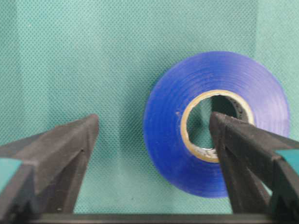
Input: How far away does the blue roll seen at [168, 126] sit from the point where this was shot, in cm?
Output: roughly 14.7 centimeters
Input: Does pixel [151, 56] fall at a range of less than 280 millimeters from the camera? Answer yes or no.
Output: yes
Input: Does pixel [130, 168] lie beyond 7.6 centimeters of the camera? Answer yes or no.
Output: yes
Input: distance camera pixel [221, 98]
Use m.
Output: roughly 0.167 meters
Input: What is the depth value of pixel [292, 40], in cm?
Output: roughly 16.7 centimeters
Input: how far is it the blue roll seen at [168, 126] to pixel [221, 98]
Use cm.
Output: roughly 3.9 centimeters
